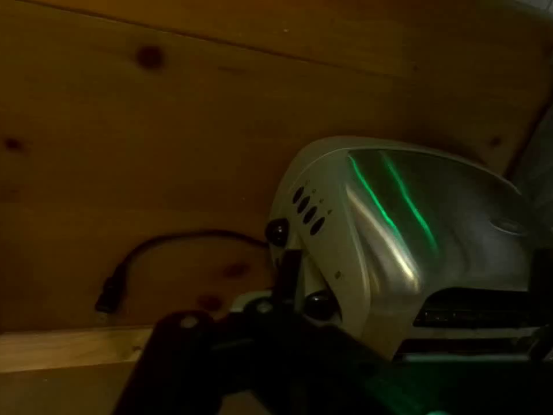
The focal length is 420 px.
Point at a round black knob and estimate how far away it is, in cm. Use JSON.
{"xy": [277, 228], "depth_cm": 35.4}
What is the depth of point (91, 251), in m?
0.394
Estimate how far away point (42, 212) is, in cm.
36.0
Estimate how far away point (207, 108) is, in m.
0.351
